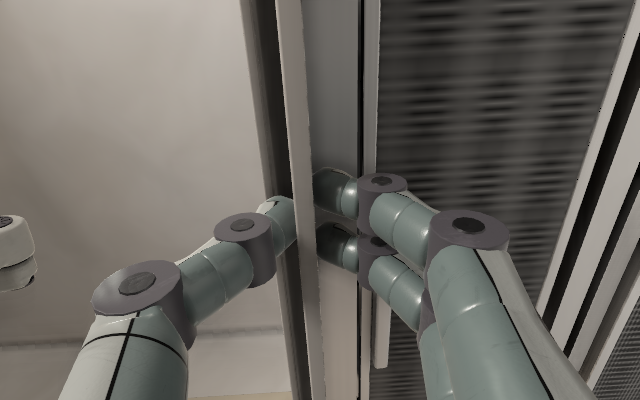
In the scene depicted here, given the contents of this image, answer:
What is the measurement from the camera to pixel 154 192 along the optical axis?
1379mm

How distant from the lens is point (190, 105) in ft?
4.031

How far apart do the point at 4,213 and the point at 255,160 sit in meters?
1.113

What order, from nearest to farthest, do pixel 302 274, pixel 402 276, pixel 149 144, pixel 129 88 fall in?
pixel 402 276, pixel 302 274, pixel 129 88, pixel 149 144

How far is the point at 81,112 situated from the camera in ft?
4.023

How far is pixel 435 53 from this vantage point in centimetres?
11.9

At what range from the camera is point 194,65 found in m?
1.169

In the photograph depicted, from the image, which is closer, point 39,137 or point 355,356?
point 355,356

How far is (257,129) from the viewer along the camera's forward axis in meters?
0.127

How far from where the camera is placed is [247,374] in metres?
1.522

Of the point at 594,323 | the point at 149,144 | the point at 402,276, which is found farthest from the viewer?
the point at 149,144

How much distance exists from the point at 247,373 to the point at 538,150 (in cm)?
167.7

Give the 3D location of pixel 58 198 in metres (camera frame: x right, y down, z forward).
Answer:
(-1.104, -0.006, 1.376)

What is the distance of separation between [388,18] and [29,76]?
1543 millimetres

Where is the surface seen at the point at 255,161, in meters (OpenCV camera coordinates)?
(-0.264, -0.158, 1.334)

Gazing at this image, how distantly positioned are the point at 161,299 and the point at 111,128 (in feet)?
4.723

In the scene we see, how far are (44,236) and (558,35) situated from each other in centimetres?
188.7

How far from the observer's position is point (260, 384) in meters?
1.474

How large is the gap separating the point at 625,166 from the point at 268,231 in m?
0.155

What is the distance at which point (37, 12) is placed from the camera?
1082mm

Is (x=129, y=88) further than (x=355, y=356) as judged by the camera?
Yes

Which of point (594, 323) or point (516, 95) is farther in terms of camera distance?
point (594, 323)

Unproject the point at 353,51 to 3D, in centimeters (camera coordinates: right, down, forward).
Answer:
(1.2, -5.4, 11.8)
